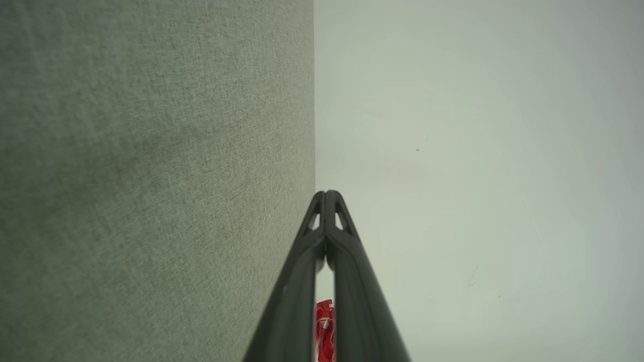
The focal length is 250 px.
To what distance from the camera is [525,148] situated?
40.2 cm

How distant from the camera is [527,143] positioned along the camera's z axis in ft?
1.31

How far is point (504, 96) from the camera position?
39.1 centimetres

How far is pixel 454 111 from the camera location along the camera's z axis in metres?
0.41

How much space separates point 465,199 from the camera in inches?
17.74

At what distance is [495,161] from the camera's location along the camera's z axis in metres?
0.42

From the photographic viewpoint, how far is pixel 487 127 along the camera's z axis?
406mm

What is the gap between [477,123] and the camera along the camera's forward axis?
40.7cm

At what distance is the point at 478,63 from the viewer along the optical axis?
0.39m
